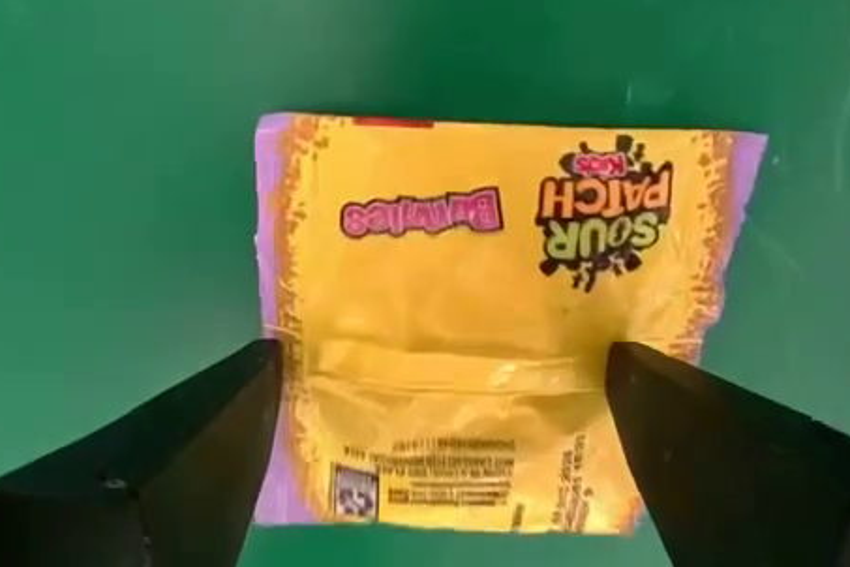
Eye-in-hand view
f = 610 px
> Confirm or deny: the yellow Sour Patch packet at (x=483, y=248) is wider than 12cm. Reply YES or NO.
NO
